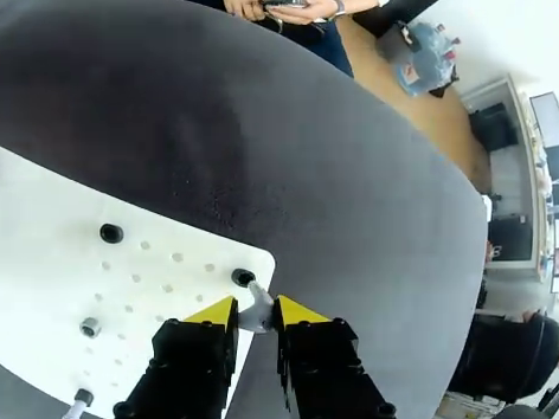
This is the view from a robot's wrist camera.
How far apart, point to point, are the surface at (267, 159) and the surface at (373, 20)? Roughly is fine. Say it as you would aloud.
seventy-six inches

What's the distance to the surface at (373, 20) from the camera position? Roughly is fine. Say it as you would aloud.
fifty-three inches

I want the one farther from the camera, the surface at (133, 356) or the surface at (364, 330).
the surface at (364, 330)

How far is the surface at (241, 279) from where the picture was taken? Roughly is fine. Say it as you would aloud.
six inches

